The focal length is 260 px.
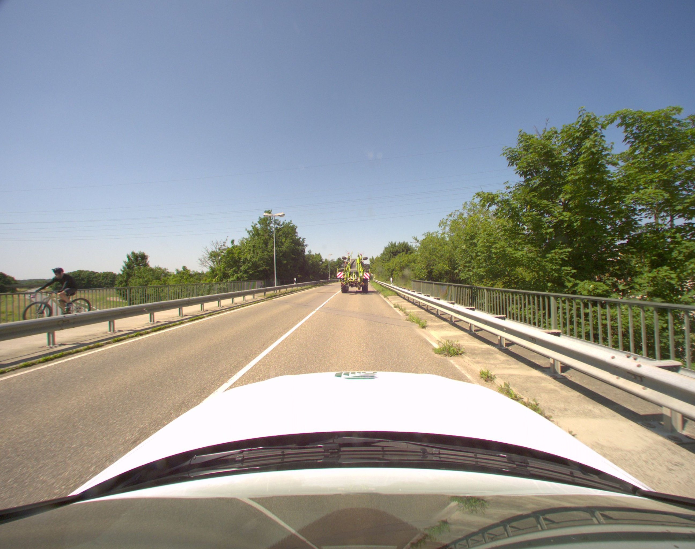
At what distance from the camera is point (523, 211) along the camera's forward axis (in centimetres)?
697

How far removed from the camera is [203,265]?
32.0m

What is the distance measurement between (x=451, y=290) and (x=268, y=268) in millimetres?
27151

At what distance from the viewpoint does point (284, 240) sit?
1552 inches

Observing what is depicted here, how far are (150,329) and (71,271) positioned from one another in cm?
457

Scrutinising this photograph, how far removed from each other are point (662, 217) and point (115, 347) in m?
12.5

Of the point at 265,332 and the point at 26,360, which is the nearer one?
the point at 26,360

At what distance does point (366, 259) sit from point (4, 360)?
1809cm

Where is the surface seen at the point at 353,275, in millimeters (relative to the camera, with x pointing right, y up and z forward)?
(94, -238, 20141)

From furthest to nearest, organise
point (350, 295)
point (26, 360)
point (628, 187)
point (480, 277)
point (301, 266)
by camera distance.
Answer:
1. point (301, 266)
2. point (350, 295)
3. point (480, 277)
4. point (628, 187)
5. point (26, 360)

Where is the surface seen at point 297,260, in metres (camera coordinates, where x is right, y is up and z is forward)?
(-9.17, 1.99, 43.28)

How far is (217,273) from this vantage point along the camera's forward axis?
28.0 metres

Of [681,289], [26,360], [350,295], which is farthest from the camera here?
[350,295]

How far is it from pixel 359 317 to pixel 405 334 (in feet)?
10.2

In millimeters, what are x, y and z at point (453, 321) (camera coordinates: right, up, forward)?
(2973, -1416, 7685)

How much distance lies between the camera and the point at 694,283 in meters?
5.88

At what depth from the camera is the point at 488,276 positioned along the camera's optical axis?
7927 millimetres

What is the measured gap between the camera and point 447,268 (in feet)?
45.5

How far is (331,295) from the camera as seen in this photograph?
66.7 feet

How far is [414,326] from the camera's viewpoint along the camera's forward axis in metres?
7.54

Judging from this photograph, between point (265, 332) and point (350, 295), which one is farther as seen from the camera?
point (350, 295)

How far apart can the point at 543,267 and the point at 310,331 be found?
605 centimetres
